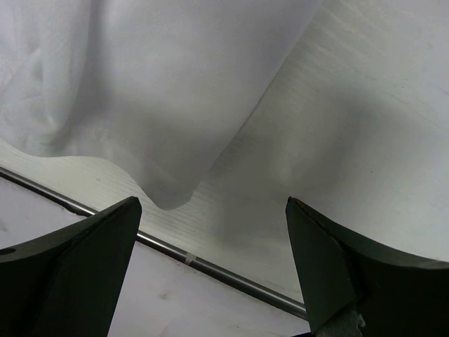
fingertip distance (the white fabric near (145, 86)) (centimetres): 6.8
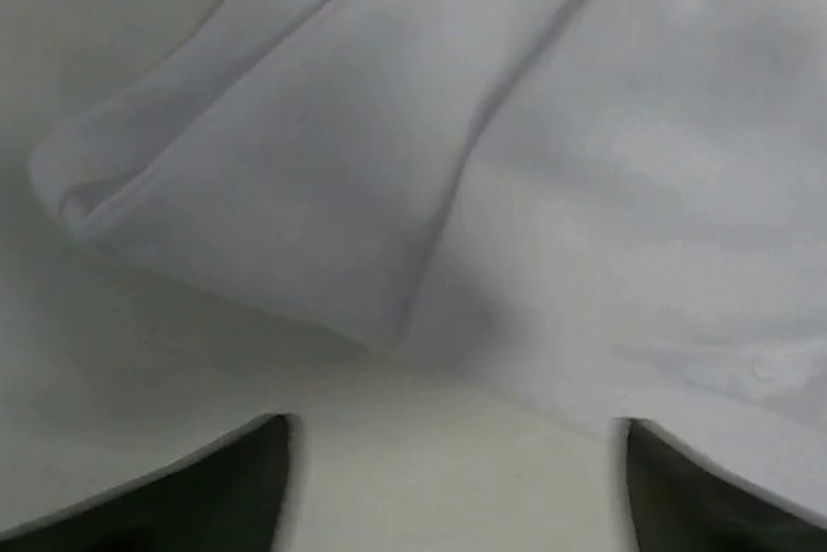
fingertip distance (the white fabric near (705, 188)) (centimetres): 9.8
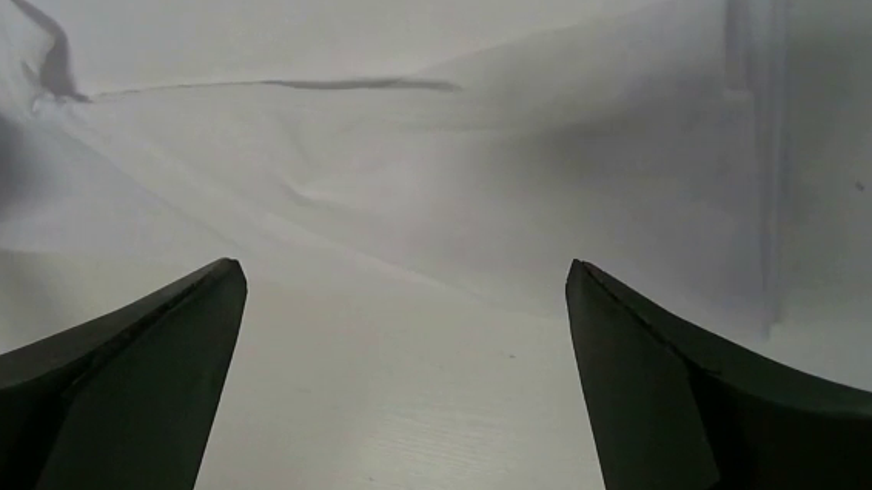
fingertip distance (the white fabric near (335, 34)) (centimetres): 14.1
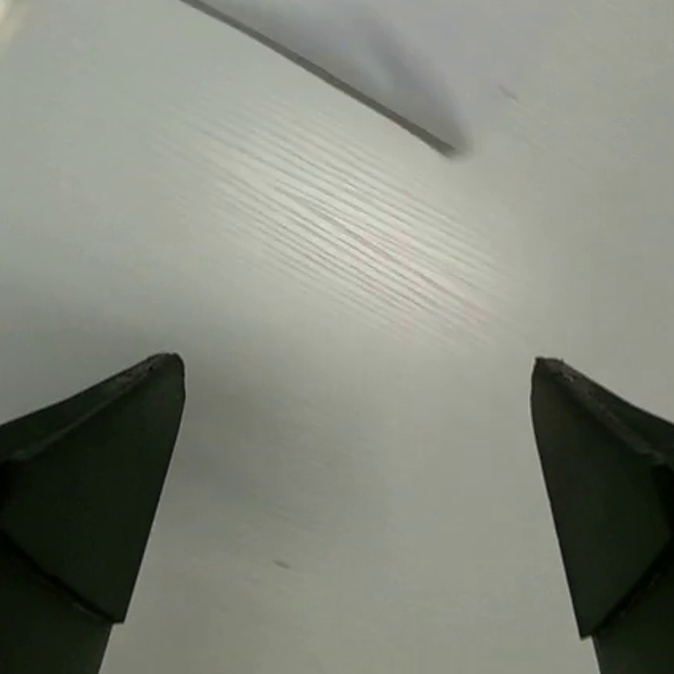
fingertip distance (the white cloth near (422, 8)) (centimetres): 26.7
